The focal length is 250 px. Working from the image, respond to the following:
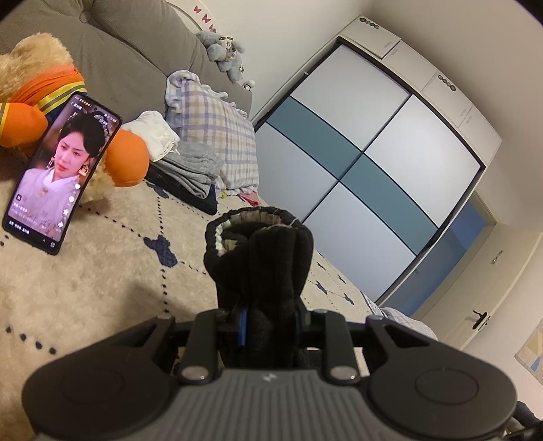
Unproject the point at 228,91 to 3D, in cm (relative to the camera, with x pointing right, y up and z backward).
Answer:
(-17.9, 64.1, -96.3)

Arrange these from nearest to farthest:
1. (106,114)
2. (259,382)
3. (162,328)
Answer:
(259,382) → (162,328) → (106,114)

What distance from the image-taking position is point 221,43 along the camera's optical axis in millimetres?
757

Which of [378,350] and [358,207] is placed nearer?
[378,350]

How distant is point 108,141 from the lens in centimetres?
21.5

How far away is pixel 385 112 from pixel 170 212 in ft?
6.300

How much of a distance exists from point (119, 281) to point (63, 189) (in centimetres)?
11.4

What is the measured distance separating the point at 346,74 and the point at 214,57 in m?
1.453

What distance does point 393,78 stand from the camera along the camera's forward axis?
163.6 cm

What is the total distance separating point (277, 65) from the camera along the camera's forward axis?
145.4cm

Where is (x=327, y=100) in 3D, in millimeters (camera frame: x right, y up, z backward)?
(465, 1104, -1780)

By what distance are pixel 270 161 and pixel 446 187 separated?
146.2 centimetres

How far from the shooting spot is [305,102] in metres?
1.816

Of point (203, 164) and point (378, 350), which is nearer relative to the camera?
point (378, 350)

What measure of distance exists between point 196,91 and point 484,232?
319.5cm

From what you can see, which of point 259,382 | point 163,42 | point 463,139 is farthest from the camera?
point 463,139

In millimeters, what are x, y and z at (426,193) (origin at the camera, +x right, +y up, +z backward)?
(1236, 354, -1706)

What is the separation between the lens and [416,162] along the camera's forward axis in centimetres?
169.2

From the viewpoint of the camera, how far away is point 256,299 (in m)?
0.112

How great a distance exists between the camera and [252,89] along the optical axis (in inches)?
58.89

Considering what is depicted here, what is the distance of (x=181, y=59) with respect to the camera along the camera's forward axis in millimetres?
602

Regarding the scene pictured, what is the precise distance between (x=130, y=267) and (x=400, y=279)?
200.0cm

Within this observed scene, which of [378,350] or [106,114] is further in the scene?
[106,114]
